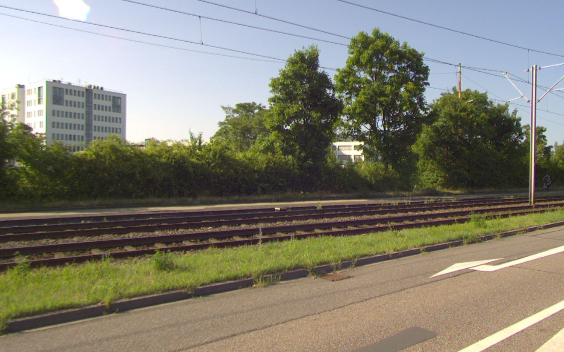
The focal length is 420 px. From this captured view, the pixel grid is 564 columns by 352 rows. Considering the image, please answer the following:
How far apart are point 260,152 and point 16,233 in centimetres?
1858

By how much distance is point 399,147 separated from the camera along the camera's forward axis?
3069 centimetres

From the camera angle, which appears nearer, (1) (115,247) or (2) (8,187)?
(1) (115,247)

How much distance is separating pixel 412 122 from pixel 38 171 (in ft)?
77.4

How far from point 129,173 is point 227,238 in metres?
11.5

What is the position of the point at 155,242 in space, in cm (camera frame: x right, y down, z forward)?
(-290, 148, 990)

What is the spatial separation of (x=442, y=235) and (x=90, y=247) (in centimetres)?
774

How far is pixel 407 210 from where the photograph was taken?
59.0ft

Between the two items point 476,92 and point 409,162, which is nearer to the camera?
point 409,162

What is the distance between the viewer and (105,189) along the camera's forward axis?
2019cm

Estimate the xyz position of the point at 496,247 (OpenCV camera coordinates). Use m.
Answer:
(4.57, 1.47, 8.81)

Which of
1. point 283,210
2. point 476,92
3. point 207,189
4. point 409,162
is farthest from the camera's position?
point 476,92

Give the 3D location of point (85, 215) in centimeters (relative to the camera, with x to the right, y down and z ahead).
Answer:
(-686, 131, 1513)

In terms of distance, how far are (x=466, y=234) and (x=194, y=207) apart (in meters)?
12.1

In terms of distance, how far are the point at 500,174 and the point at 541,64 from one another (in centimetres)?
1960

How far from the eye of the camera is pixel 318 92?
25.3 m

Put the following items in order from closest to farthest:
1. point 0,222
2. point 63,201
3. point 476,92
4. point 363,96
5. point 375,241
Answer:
point 375,241
point 0,222
point 63,201
point 363,96
point 476,92

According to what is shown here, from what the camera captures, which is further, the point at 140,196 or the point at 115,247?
the point at 140,196

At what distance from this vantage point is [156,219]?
13.5m

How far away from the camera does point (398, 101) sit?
1387 inches

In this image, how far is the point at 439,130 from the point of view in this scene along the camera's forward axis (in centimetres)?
3503

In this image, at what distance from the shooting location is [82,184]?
19545mm

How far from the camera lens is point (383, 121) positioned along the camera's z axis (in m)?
33.2
